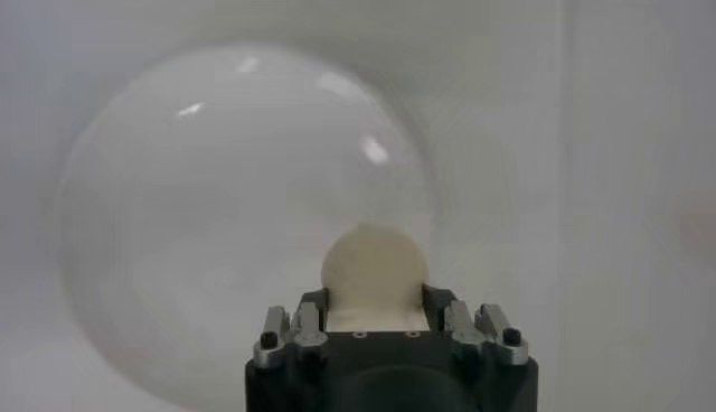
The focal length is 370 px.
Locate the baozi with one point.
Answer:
[373, 272]

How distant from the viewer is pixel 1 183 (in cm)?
27.6

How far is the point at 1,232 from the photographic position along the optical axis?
0.910ft

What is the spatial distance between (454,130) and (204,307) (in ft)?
0.99

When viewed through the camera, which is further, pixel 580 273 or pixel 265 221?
pixel 580 273

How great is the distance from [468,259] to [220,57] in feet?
1.03

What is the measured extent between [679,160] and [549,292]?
0.730 feet

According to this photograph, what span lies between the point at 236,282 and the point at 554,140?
389 mm

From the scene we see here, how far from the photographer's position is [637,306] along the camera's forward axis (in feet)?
1.43

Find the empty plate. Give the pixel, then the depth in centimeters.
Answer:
(200, 225), 31.7 centimeters

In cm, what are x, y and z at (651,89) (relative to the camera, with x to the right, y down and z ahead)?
(34.4, -14.6, 43.1)

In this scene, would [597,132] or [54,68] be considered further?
[597,132]

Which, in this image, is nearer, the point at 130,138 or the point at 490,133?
the point at 130,138

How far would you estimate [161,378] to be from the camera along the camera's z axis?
0.994 feet

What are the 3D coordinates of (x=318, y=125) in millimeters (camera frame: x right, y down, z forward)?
(-39, -80, 339)

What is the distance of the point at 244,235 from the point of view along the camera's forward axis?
32.9 centimetres

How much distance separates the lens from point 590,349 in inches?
17.30

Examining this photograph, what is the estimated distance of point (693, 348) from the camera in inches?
17.51

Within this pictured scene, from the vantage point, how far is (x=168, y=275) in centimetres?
31.0
